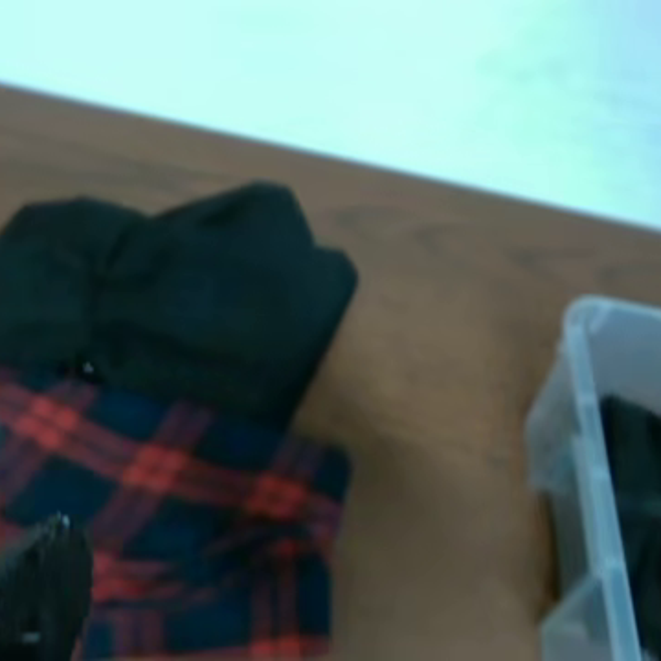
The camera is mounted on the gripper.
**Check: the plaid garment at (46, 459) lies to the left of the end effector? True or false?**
True.

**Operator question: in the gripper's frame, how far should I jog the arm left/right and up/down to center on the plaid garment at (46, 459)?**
Move the gripper 0.204 meters left and 0.171 meters down.

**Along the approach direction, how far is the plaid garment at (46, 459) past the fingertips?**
0.236 meters ahead.

